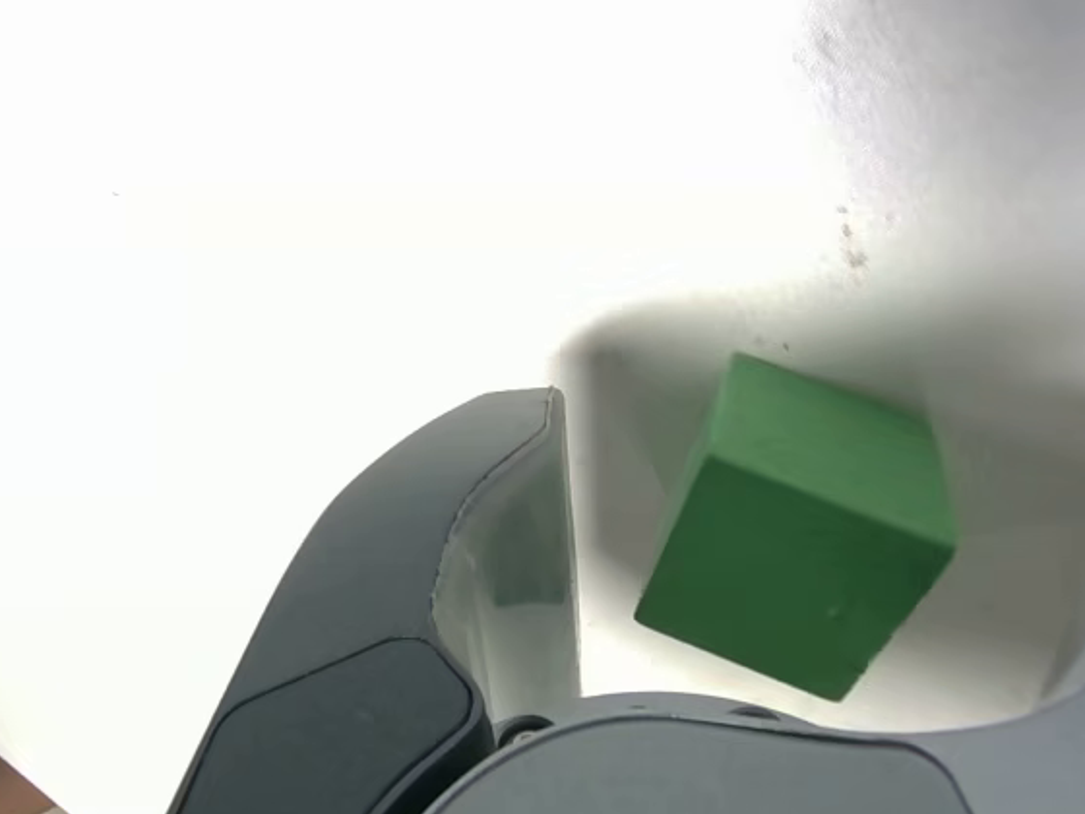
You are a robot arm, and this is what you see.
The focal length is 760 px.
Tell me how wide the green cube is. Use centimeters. 4.0 cm
